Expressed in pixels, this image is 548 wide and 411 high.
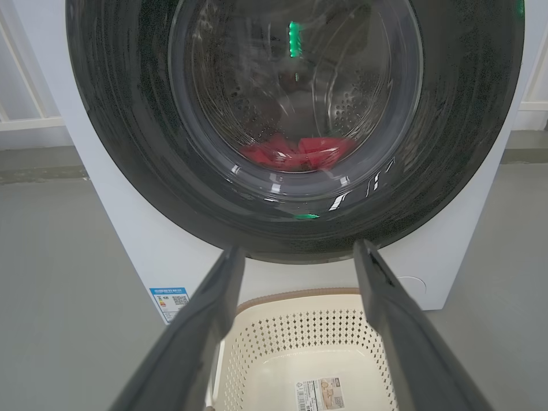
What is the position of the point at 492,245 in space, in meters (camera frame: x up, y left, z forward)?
(-0.106, -0.575, 0.678)

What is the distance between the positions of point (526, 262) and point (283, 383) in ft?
2.094

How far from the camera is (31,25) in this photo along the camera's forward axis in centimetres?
29.2

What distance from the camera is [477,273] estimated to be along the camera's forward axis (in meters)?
0.609

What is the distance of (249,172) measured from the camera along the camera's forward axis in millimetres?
418

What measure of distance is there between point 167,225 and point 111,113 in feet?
0.569

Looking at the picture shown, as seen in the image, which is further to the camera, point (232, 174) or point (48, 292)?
point (48, 292)

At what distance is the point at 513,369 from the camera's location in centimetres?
43.1

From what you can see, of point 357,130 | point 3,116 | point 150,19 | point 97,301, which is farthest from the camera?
point 3,116

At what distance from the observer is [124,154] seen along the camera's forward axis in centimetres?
33.9

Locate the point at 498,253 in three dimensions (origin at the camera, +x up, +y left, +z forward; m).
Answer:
(-0.123, -0.570, 0.652)

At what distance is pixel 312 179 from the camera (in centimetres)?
41.6

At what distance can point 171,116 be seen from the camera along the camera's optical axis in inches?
13.73

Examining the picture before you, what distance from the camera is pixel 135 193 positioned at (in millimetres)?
402

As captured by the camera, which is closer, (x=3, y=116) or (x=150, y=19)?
(x=150, y=19)

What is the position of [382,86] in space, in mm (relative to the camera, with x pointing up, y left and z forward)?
(152, -138, 343)

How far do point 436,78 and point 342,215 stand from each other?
19.7cm

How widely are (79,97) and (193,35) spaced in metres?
0.146

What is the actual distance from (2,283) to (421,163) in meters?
0.968

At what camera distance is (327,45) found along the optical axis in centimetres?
33.3

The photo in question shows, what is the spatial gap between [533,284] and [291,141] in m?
0.635

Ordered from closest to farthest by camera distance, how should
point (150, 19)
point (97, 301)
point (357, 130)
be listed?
point (150, 19) → point (357, 130) → point (97, 301)

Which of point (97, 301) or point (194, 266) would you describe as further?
point (97, 301)
